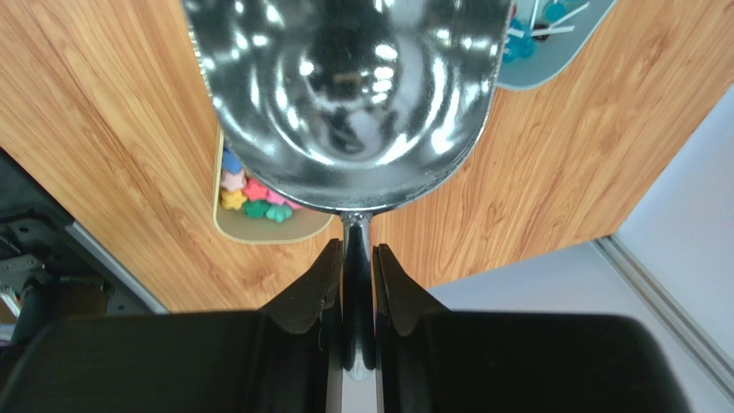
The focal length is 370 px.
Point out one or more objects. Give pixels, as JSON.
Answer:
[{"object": "shiny metal scoop", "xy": [344, 94]}]

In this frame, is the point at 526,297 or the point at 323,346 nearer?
the point at 323,346

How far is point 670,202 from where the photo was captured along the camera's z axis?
0.564m

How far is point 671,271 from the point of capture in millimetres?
600

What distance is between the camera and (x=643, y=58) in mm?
361

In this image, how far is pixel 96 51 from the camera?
0.226 m

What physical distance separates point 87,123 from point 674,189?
727mm

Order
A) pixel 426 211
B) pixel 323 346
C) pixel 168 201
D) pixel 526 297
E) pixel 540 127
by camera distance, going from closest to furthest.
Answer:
pixel 323 346 < pixel 168 201 < pixel 540 127 < pixel 426 211 < pixel 526 297

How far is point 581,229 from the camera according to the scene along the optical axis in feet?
1.995

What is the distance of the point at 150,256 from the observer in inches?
14.53

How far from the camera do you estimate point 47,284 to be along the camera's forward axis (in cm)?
32.8

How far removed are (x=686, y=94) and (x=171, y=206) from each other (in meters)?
0.567

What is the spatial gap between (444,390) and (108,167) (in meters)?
0.327

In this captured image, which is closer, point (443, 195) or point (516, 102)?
point (516, 102)

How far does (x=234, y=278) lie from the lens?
436mm

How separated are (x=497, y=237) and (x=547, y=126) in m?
0.201

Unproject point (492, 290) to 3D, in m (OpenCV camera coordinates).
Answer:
(0.233, 0.152, 0.659)

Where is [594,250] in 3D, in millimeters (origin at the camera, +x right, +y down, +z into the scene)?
(445, 86, 704)
